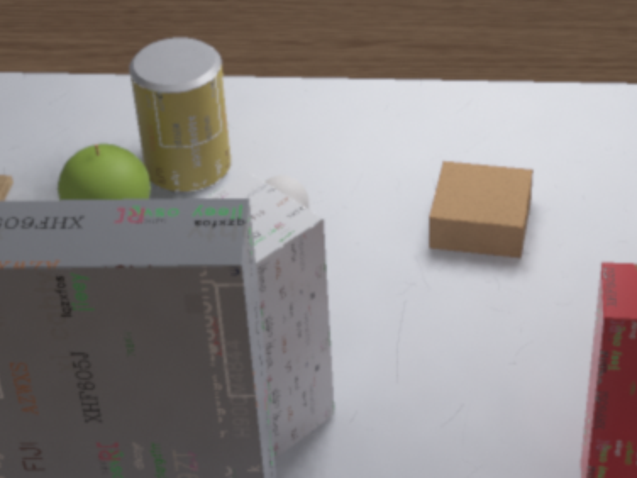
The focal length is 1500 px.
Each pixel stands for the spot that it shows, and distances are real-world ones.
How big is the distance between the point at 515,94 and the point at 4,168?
0.453 m

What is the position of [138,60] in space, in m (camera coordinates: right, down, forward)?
(-0.145, -0.144, 1.205)

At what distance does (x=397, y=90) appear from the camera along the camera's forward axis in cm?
134.6

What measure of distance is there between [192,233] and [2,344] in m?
0.122

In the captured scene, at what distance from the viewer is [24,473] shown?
34.51 inches

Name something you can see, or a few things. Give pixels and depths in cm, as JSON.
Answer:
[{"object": "can", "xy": [182, 114], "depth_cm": 119.1}]

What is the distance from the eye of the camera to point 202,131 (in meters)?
1.209

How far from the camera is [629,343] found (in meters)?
0.868

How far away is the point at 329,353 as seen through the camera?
1.012 metres

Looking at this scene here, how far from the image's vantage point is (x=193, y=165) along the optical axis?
1226 mm

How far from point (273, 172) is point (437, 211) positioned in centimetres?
16.8

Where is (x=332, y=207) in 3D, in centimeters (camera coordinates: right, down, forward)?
(1.2, -2.6, 122.6)

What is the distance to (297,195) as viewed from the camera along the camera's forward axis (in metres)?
1.180

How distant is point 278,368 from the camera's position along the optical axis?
977mm
